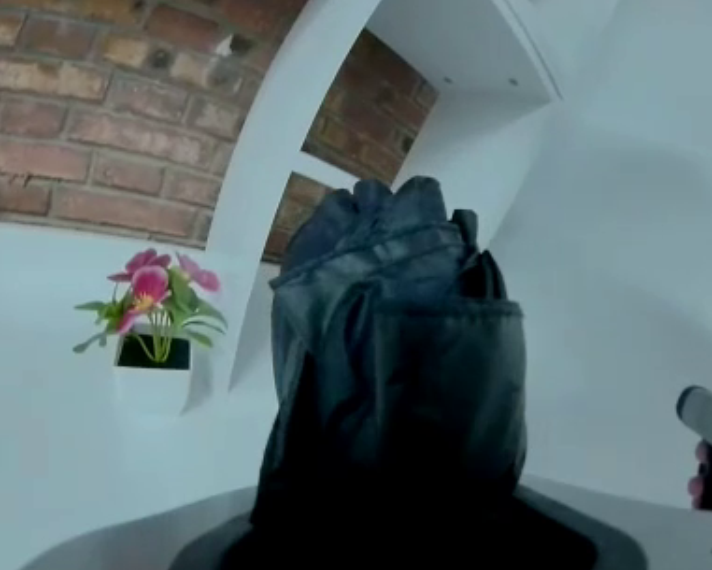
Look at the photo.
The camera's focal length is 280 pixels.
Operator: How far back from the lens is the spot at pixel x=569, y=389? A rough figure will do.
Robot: 37 cm
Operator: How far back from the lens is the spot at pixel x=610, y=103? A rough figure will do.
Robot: 38 cm
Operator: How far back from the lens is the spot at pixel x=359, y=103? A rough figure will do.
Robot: 51 cm
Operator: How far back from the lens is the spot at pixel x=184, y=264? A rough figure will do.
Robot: 24 cm
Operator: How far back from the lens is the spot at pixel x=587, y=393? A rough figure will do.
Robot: 34 cm
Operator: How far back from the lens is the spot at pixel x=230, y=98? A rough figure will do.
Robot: 42 cm
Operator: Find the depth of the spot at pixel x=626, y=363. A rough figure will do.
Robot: 30 cm
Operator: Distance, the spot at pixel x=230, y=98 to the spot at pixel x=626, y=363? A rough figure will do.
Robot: 76 cm
